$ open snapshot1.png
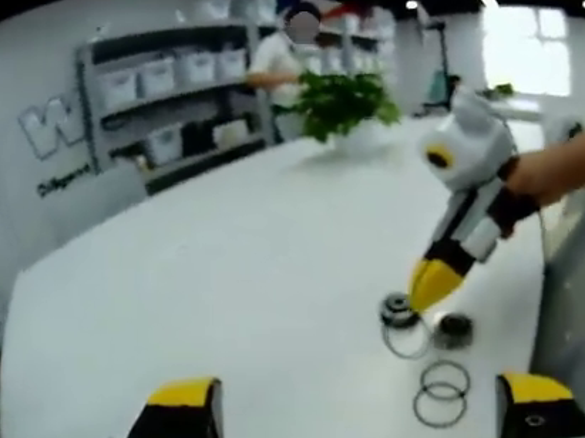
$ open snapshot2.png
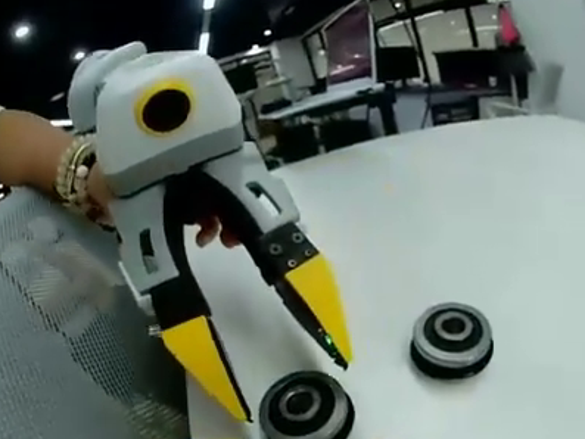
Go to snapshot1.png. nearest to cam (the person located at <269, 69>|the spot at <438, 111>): person located at <269, 69>
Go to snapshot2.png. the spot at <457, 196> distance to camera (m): 0.31
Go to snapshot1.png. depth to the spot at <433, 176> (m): 0.67
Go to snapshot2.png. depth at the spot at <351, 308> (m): 0.20
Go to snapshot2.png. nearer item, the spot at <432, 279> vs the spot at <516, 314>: spot at <516, 314>
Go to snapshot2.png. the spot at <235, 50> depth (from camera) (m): 4.91
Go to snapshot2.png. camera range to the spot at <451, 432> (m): 0.10
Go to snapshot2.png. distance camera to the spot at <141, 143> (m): 0.14
